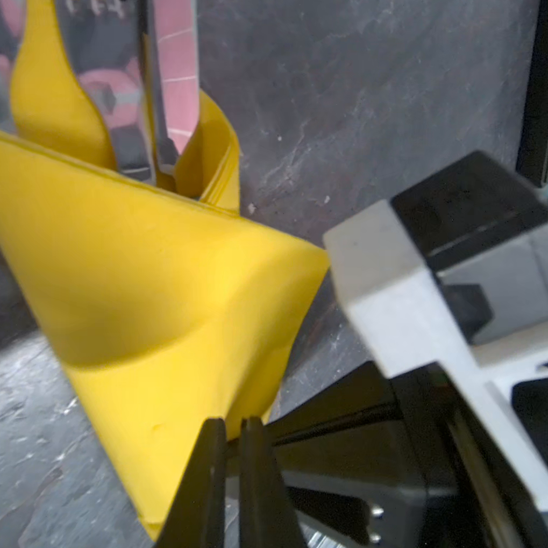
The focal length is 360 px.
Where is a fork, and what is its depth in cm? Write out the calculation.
Position in the image: (97, 22)
Edges: (66, 55), (139, 50)
Span in the image = √((139 - 66)² + (55 - 50)²) = 73 px
Physical span ≈ 2.0 cm
Distance from the camera = focal length · physical span / span in the image = 360 · 2.0 / 73 = 9.9 cm
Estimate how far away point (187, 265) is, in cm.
11.1
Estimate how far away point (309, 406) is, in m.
0.14
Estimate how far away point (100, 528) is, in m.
0.14
